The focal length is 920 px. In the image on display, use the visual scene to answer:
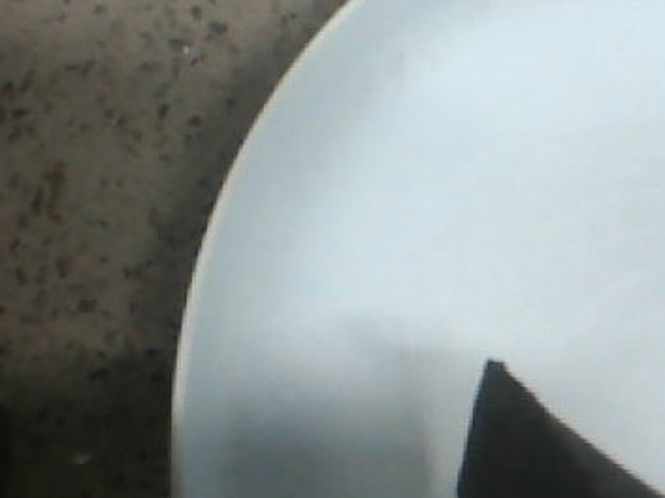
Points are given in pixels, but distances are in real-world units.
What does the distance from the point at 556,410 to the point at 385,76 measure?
0.200 feet

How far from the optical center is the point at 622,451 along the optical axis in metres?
0.16

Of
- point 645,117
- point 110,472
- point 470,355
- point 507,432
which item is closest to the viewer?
point 507,432

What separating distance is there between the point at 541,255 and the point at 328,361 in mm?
43

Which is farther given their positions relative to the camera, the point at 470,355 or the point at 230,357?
the point at 470,355

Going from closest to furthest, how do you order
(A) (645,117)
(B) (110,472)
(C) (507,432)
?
(C) (507,432), (B) (110,472), (A) (645,117)

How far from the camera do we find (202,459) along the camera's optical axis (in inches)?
4.81

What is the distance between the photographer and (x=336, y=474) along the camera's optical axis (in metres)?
0.14

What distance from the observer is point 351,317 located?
147 millimetres

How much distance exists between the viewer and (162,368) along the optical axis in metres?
0.14

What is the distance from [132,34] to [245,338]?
54mm

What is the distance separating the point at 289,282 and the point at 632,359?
6.3cm

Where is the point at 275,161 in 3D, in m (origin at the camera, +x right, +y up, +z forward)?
(-0.008, 0.012, 0.131)

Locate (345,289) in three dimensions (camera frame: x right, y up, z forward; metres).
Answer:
(0.002, -0.006, 0.146)

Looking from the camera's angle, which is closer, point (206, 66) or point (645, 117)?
point (206, 66)

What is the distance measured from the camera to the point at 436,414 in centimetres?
15.0

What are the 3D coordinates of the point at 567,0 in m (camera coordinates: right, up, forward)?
(0.040, 0.043, 0.166)

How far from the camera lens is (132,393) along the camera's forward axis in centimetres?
13.5

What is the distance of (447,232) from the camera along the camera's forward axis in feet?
0.51

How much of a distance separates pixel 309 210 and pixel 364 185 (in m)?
0.01

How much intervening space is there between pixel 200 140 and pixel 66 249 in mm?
28

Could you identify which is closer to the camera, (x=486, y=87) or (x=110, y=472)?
(x=110, y=472)

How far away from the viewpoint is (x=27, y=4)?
0.465 feet
